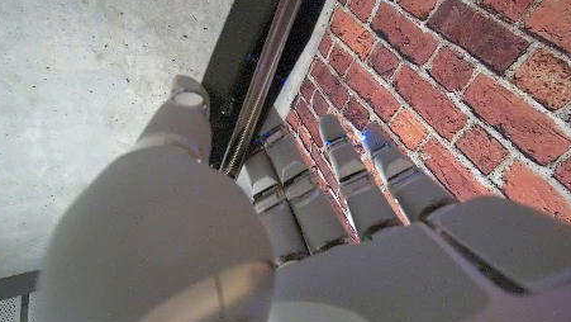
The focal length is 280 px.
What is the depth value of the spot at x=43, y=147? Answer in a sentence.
Looking through the camera, the spot at x=43, y=147 is about 75.2cm away.

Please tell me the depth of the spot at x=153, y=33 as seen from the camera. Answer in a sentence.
The camera's distance to the spot at x=153, y=33 comes out to 70.7cm.

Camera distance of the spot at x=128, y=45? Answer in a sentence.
Seen from the camera, the spot at x=128, y=45 lies at a depth of 69.4cm.

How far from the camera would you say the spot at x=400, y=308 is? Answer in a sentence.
The z-distance from the camera to the spot at x=400, y=308 is 5.5cm.

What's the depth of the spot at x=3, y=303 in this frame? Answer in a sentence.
The spot at x=3, y=303 has a depth from the camera of 93.1cm.

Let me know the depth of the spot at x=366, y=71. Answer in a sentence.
Measured from the camera, the spot at x=366, y=71 is 73.4cm away.

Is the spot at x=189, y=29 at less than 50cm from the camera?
No.

